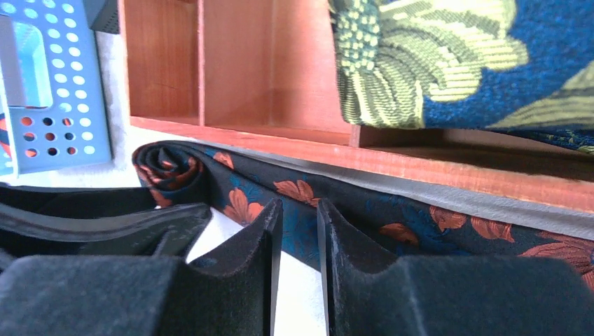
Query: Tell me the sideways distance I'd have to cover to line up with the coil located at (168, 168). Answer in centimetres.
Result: Looks like 9.2 centimetres left.
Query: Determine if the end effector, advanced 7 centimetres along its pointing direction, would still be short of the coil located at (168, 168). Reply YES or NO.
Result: NO
